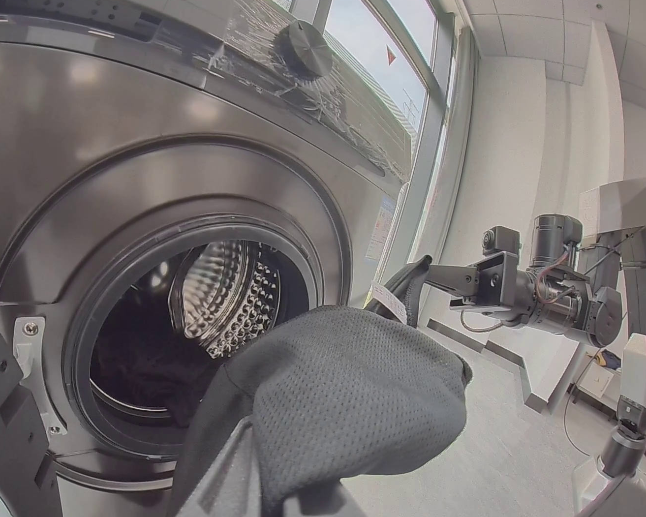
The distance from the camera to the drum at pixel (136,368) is 33.5 cm.
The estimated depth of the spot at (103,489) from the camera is 15.5 cm.
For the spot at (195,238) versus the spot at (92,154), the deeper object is the spot at (195,238).
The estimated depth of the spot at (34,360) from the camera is 10.2 cm.
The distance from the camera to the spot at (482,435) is 95.7 cm.
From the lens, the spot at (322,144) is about 26.5 cm away.
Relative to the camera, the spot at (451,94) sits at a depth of 201.2 cm.
